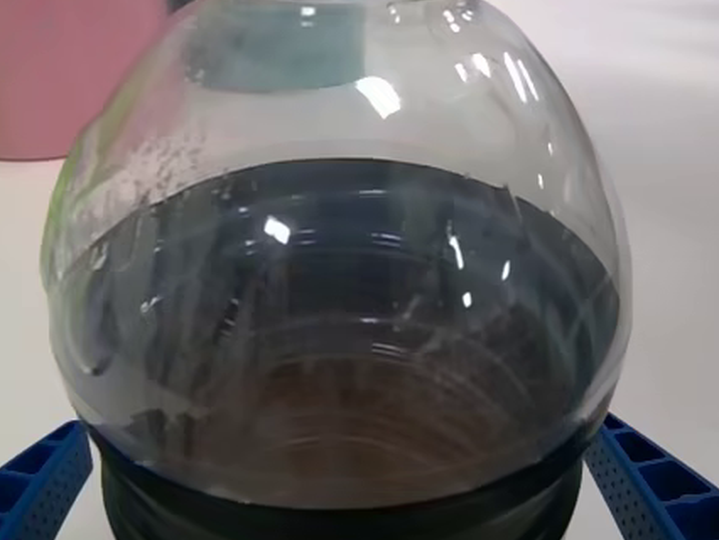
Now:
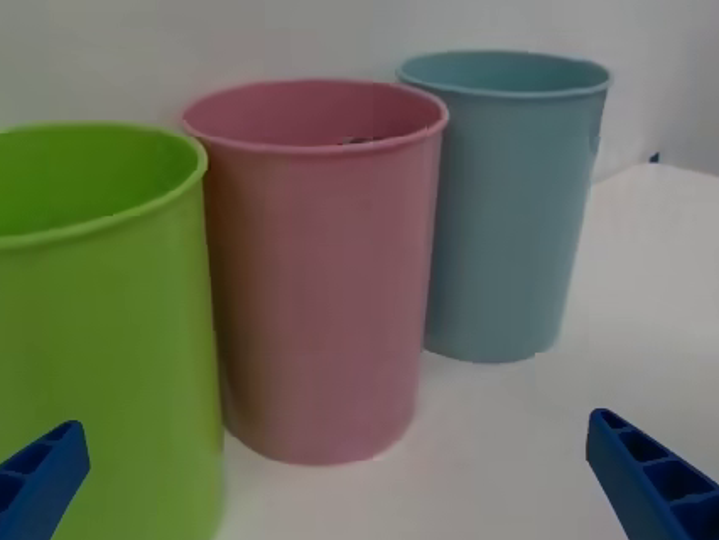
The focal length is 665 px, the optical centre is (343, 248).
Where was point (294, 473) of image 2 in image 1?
[7, 169]
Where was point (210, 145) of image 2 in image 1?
out of view
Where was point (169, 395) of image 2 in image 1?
out of view
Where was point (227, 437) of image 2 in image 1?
out of view
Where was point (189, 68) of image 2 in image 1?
out of view
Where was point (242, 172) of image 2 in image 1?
out of view
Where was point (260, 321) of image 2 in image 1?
out of view
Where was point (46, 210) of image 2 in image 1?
out of view
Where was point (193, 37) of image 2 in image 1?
out of view
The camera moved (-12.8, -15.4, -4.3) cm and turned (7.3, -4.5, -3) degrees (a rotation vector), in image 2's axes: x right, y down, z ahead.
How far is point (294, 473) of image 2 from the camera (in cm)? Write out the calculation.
In image 1: (7, 169)
Lens distortion: small
Corrected for the turn = (7, 169) rotated by (-7.3, 4.5, 3) degrees = (75, 240)
Parallax in y = 240 - 473 = -233 px
Pixels from centre = 240 - 248 = -8 px
Depth = (focal length * move down - pixels from centre * move ahead) / parallax = (665 * (-15.4) - (-8) * (-4.3)) / (-233) = (-10241 - 34.4) / (-233) = -10275.4 / (-233) = 44.1 cm
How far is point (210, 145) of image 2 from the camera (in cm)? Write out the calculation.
In image 1: out of view, so can't triangulate
Estimated depth ≈ 36.0 cm
